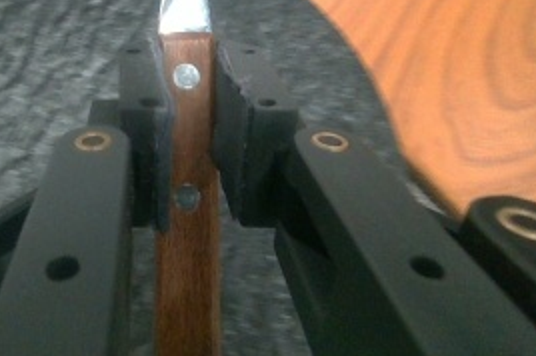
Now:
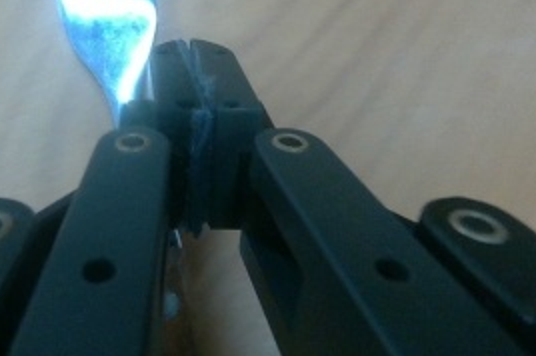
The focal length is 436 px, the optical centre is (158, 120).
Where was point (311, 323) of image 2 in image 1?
on the gripper
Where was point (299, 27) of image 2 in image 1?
out of view
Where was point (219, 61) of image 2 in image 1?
on the gripper
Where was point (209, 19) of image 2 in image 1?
out of view
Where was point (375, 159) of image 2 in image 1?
out of view
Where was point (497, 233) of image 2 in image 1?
on the gripper
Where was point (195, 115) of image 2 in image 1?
moved
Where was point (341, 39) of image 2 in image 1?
out of view
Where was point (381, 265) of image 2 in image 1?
on the gripper
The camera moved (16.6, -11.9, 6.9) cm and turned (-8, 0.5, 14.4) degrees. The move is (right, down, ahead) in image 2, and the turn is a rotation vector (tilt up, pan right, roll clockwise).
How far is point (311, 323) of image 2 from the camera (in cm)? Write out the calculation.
Same point in image 1: it moves with the camera, so can't triangulate
Estimated depth ≈ 6.2 cm
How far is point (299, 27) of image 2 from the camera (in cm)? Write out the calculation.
Same point in image 1: out of view, so can't triangulate
Estimated depth ≈ 11.5 cm
